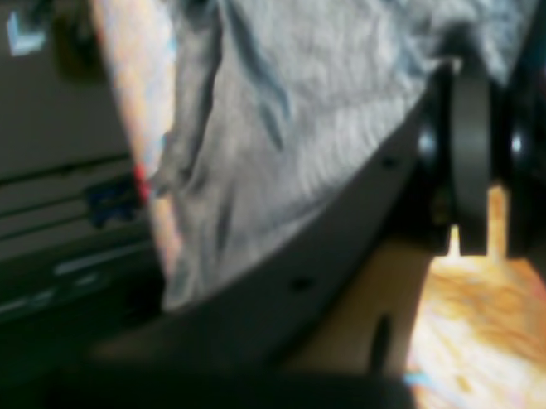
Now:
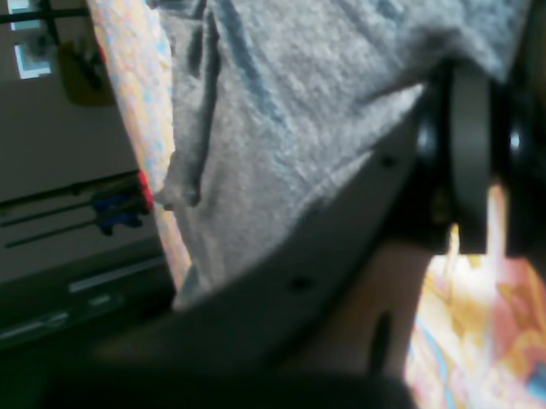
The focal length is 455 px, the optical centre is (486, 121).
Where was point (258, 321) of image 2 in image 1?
on the gripper
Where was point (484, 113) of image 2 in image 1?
on the gripper
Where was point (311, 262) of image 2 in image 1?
on the gripper
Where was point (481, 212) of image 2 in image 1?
on the gripper
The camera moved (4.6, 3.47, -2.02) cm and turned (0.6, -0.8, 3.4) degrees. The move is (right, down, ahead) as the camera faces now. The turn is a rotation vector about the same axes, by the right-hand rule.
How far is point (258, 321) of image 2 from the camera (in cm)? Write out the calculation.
Same point in image 1: it moves with the camera, so can't triangulate
Depth by eye ≈ 5.2 cm
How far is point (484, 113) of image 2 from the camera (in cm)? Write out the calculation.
Same point in image 1: it moves with the camera, so can't triangulate
Depth by eye ≈ 9.1 cm
